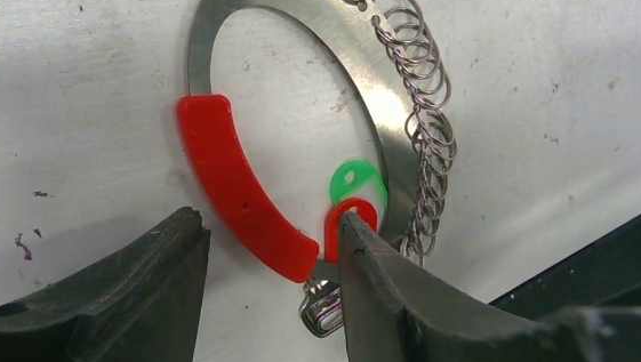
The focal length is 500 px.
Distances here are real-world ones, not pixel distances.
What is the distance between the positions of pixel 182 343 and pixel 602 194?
288 millimetres

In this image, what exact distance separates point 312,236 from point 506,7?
5.43 inches

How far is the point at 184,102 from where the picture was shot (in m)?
0.150

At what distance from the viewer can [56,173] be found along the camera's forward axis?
136mm

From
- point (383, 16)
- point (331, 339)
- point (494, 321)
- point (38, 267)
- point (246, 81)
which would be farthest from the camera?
point (331, 339)

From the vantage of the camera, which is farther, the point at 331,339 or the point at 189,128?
the point at 331,339

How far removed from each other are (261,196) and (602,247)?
10.24 inches

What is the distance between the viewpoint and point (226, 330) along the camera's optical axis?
0.596 ft

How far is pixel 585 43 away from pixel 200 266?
0.239 m

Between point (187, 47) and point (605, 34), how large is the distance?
238 mm

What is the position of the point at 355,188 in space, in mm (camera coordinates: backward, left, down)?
(-201, -14, 3)

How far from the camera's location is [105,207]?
0.146 meters

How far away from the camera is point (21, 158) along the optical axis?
0.426ft

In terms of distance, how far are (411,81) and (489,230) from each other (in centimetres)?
9.8

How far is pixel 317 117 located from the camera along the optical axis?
0.183m

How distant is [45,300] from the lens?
0.075 metres

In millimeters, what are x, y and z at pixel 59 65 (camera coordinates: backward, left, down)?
(-130, 72, -32)

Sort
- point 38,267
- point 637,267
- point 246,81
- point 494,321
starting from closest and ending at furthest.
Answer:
1. point 494,321
2. point 38,267
3. point 246,81
4. point 637,267

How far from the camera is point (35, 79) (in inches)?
5.03

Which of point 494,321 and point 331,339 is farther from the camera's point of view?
point 331,339

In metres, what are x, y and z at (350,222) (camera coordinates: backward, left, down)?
(-0.131, -0.007, 0.011)

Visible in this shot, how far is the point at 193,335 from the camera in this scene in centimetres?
12.9

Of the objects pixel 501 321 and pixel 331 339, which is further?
pixel 331 339
